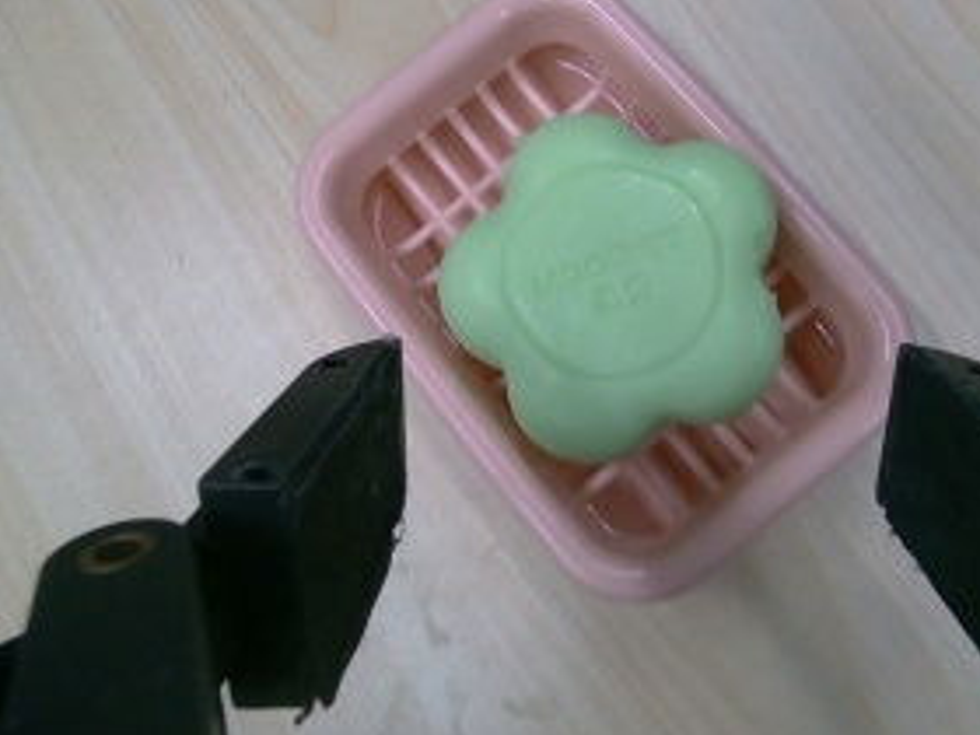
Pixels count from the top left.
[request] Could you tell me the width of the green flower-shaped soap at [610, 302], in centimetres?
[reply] ~5.7 cm
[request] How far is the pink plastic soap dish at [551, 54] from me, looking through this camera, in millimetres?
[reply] ~174 mm
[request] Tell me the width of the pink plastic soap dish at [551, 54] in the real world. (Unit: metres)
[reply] ~0.084 m
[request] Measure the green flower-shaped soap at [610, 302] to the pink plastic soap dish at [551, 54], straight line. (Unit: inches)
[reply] ~2.8 in
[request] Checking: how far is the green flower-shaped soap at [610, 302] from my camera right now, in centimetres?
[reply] ~13.3 cm
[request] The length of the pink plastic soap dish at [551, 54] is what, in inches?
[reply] ~4.7 in
